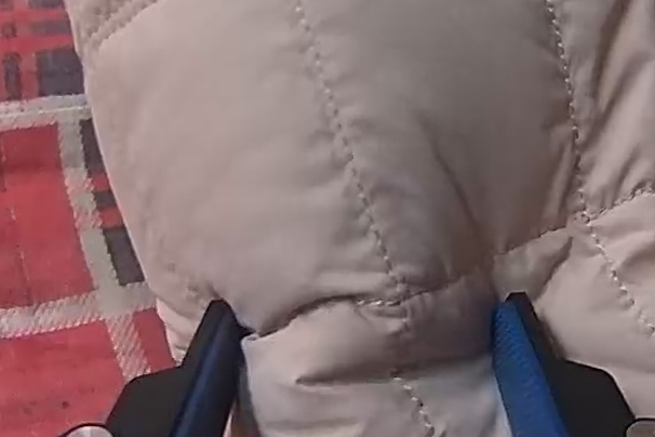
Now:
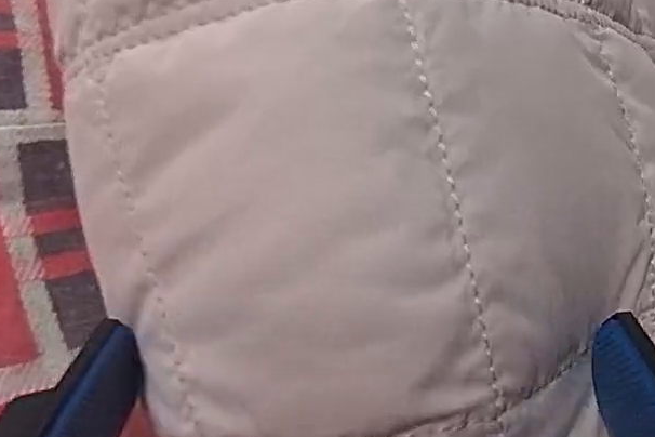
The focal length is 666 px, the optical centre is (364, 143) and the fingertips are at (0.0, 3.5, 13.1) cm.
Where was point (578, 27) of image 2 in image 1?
out of view
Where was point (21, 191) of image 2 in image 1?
[82, 158]
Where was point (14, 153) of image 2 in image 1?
[76, 127]
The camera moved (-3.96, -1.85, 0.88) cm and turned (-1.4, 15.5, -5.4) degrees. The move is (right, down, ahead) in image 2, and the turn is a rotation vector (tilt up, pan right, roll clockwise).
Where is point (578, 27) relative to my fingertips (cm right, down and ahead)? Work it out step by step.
Match in image 1: out of view, so can't triangulate
Depth by eye ≈ 12.8 cm
Right of the camera ≈ 4.3 cm
Down from the camera ≈ -2.3 cm
From the fingertips = (right, down, depth) - fingertips = (4.3, -2.3, 12.8) - (0.0, 3.5, 13.1) = (4.3, -5.8, -0.3) cm
Between the fingers? no
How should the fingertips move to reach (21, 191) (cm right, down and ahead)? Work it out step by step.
Match in image 1: (82, 158)
Lens distortion: large, but it has little effect on this depth
With the camera's turn undone = (82, 158) rotated by (1.4, -15.5, 5.4) degrees = (-164, 102)
Disparity in x = -164 - 21 = -185 px
Pixels from centre = -164 - 364 = -528 px
Depth = (focal length · move right - pixels from centre · move ahead) / disparity = (666 · (-3.96) - (-528) · 0.88) / (-185) = (-2637.36 - (-464.64)) / (-185) = -2172.72 / (-185) = 11.7 cm
Right of the camera ≈ -6.7 cm
Down from the camera ≈ 0.9 cm
From the fingertips = (right, down, depth) - fingertips = (-6.7, 0.9, 11.7) - (0.0, 3.5, 13.1) = (-6.7, -2.6, -1.4) cm
Between the fingers? no
